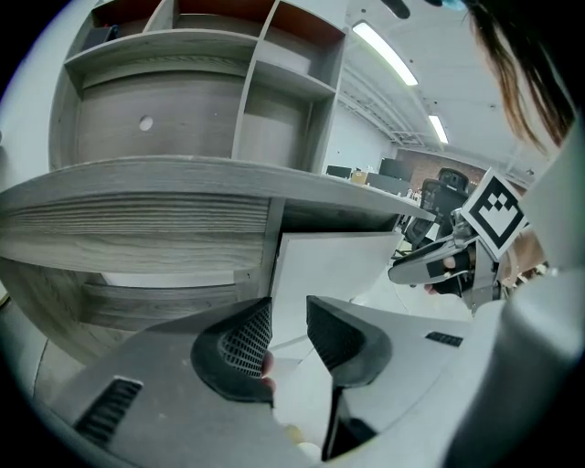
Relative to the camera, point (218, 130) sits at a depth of 0.329 m.
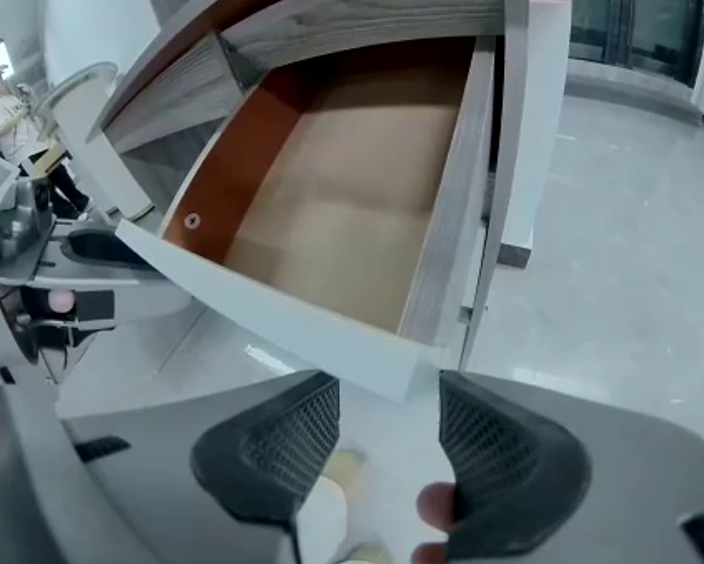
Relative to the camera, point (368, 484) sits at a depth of 0.498 m.
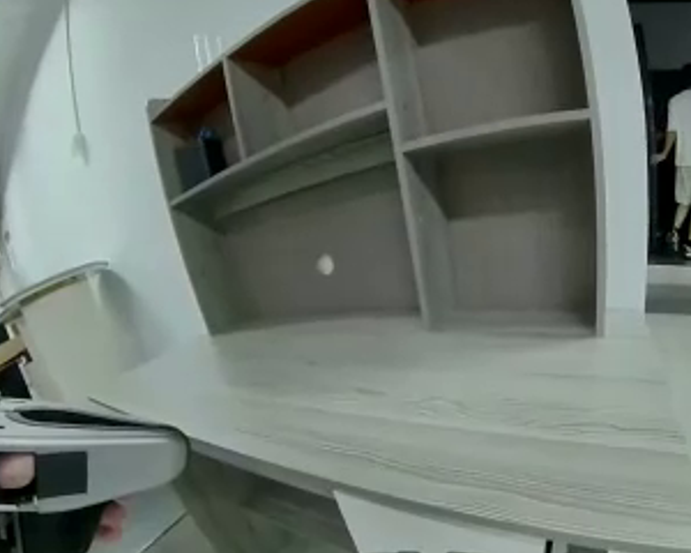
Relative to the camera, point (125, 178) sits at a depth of 1.298 m.
